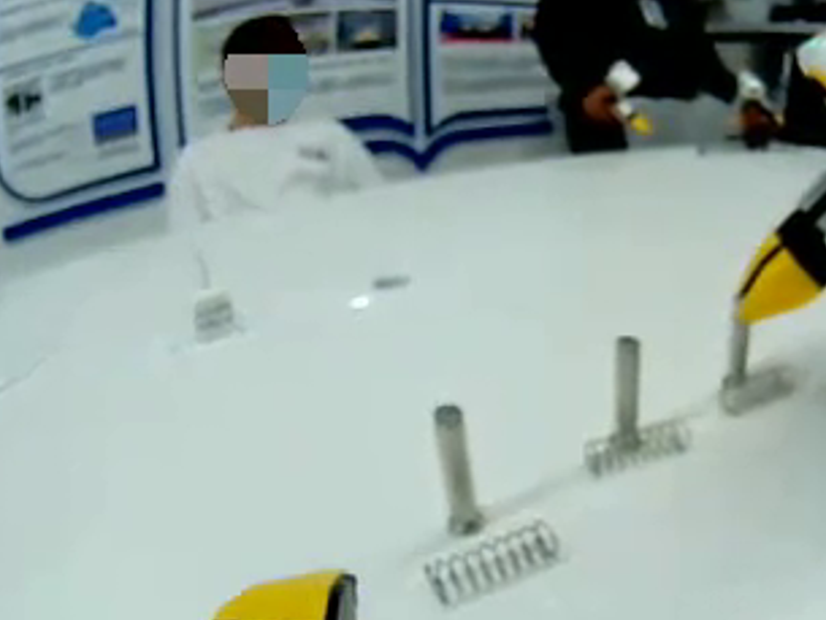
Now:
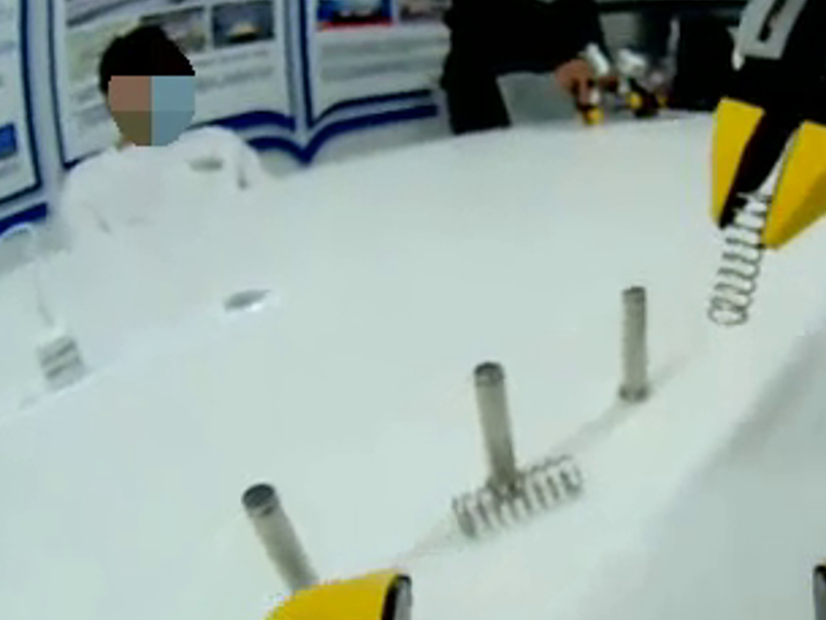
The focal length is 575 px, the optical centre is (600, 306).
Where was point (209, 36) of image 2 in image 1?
[333, 40]
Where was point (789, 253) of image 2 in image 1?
out of view
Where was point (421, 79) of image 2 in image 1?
[539, 97]
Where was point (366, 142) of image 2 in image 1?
[485, 153]
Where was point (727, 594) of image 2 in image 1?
[799, 532]
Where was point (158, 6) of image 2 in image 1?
[284, 8]
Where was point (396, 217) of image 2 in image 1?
[525, 224]
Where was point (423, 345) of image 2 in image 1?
[557, 330]
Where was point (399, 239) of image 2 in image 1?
[530, 243]
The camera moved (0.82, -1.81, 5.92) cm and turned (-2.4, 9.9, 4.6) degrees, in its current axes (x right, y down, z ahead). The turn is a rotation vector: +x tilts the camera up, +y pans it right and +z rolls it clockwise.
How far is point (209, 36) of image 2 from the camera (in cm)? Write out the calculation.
Match in image 1: (333, 40)
Lens distortion: too large to triangulate
Depth: about 153.3 cm
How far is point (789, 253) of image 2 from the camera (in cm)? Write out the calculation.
Match in image 1: out of view, so can't triangulate
Depth: about 49.1 cm
